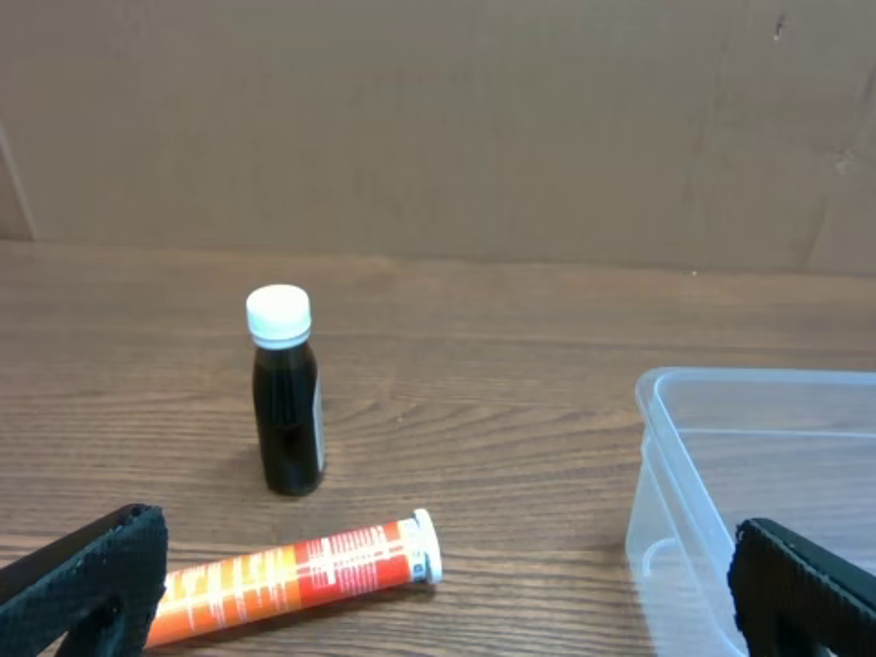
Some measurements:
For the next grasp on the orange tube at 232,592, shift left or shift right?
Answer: Left.
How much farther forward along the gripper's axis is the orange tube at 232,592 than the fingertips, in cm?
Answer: About 10.2 cm.
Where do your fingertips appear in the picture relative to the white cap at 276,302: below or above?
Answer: Below.
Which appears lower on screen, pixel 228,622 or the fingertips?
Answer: Pixel 228,622.
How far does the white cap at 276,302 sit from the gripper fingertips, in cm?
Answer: About 21.2 cm.
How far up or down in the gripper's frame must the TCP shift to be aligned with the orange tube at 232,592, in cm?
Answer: Down 13.4 cm.
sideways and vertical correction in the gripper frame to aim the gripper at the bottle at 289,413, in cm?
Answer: Left 8.0 cm, down 9.6 cm.
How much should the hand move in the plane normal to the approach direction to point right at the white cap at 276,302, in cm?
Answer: Left 8.2 cm, down 4.0 cm.
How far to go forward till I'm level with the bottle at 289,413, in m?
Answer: About 0.178 m.
